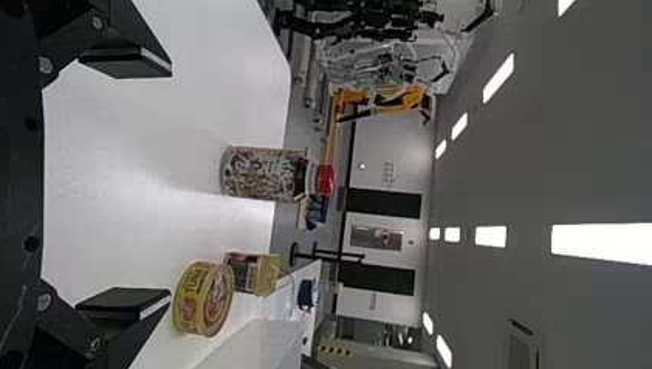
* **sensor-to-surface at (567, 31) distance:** 3.4 metres.
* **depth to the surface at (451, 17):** 5.8 metres.
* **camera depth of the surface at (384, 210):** 11.1 metres.
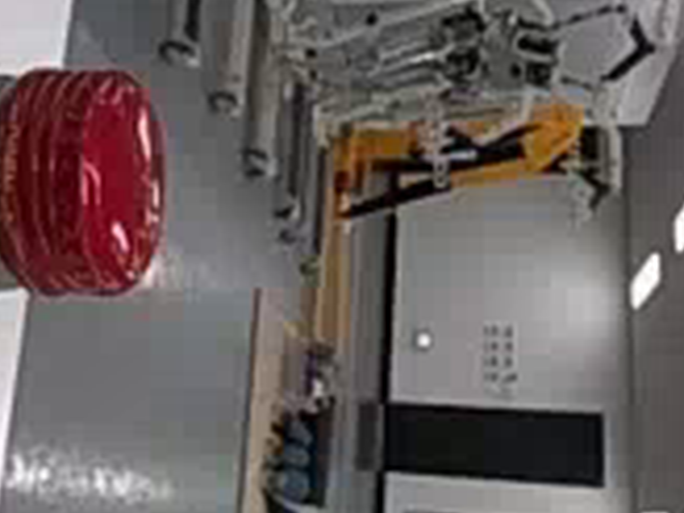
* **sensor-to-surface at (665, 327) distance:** 6.9 metres.
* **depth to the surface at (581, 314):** 7.2 metres.
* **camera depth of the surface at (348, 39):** 4.2 metres.
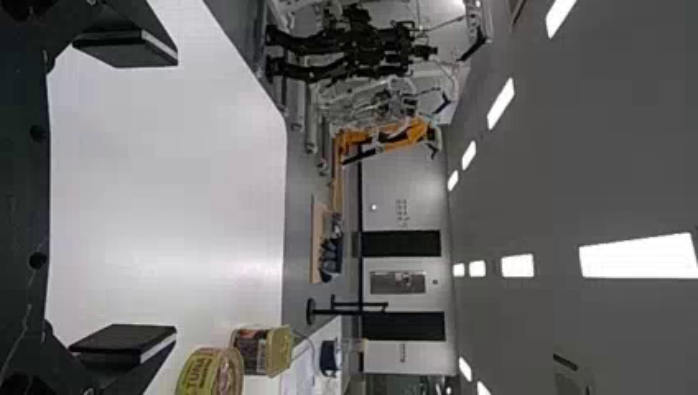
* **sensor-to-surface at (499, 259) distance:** 5.9 metres.
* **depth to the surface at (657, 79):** 2.3 metres.
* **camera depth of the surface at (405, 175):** 11.5 metres.
